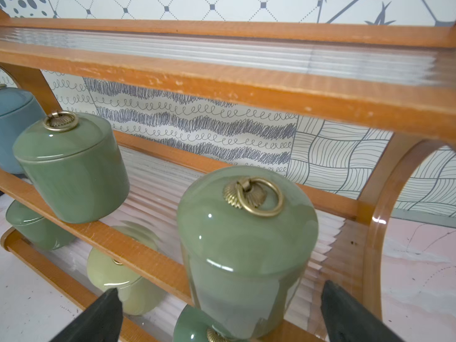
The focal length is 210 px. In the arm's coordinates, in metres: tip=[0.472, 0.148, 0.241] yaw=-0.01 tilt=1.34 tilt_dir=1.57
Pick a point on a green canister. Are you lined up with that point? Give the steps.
Green canister: at (43, 233)
Where the gripper would land if lowered straight down: (221, 297)
Offset right in the picture ≈ -0.279 m
Offset up in the picture ≈ 0.151 m
Picture right, in the arm's axes = (cos(yaw), sin(yaw)) = (cos(-0.01), sin(-0.01)) = (1.000, -0.010)
Picture up, in the arm's axes = (-sin(yaw), cos(yaw)) = (0.010, 1.000)
Move = offset right × picture right + offset up × picture up = -0.279 × (1.000, -0.010) + 0.151 × (0.010, 1.000) = (-0.277, 0.154) m
Target = tip + move = (0.472, 0.148) + (-0.277, 0.154) = (0.195, 0.302) m
Distance to move = √((-0.277)² + 0.154²) = 0.317 m
Lined up (within 0.02 m)? 0.317 ≥ 0.02, so no
